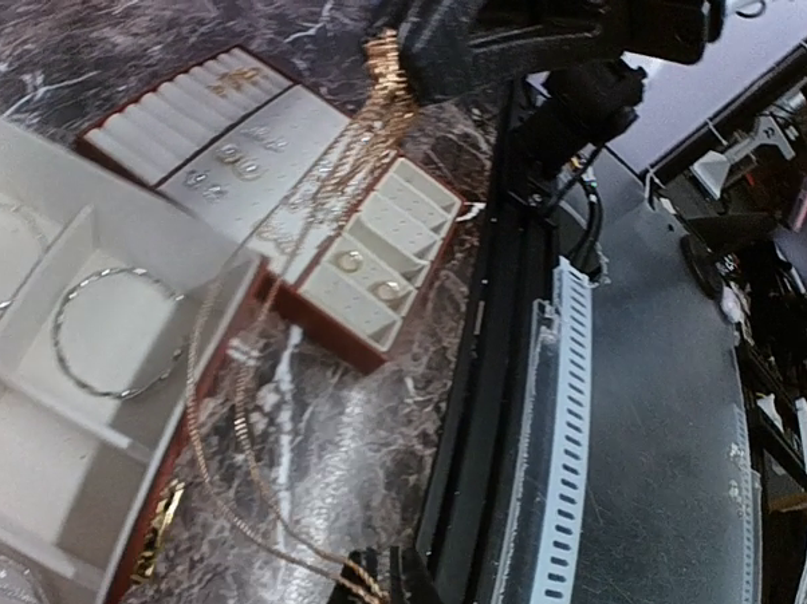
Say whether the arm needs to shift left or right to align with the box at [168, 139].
left

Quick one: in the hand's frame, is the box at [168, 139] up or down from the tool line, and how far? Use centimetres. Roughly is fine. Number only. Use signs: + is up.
9

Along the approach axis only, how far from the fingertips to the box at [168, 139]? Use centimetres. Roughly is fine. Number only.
19

